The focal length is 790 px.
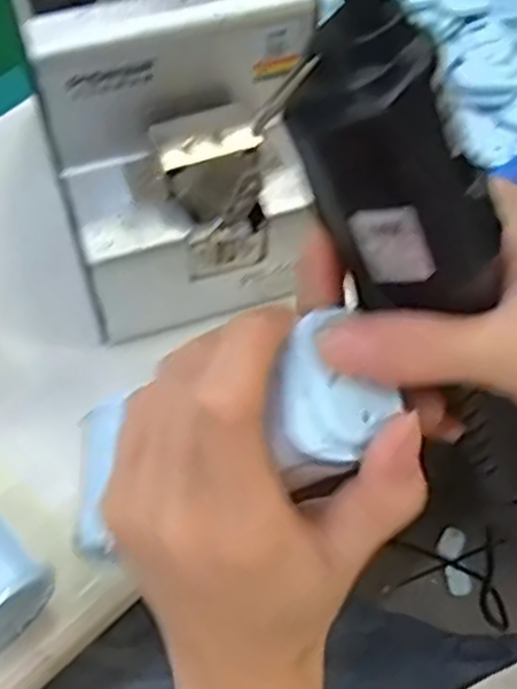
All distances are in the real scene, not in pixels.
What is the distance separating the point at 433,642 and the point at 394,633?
2.2cm

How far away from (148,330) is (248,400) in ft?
0.687

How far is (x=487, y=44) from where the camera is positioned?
499 mm

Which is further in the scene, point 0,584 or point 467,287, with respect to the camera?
point 0,584

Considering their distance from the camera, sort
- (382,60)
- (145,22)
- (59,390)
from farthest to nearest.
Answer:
1. (59,390)
2. (145,22)
3. (382,60)

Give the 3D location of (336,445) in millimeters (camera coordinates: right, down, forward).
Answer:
(21, 28, 221)

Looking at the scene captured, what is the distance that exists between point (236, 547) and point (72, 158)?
0.211 m

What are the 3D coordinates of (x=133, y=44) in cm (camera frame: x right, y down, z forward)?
(-5.1, -12.2, 31.8)

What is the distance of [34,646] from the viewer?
0.349 metres

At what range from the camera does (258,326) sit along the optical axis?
0.712 feet

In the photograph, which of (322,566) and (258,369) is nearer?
(258,369)

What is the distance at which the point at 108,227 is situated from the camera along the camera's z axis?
0.345 metres

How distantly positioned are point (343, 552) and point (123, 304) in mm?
188

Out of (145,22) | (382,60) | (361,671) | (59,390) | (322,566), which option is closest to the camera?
(382,60)

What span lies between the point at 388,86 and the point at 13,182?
0.310 metres

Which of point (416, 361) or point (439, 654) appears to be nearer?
point (416, 361)

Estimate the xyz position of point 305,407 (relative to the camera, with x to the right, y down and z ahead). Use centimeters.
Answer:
(1.3, 1.7, 22.0)

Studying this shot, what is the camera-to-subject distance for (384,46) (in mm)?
176

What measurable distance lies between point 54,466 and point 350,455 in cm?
20.4

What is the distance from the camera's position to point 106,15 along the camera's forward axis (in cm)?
31.7

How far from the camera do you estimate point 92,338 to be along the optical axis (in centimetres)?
41.0

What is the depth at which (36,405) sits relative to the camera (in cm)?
39.5

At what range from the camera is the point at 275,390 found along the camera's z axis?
0.715 ft
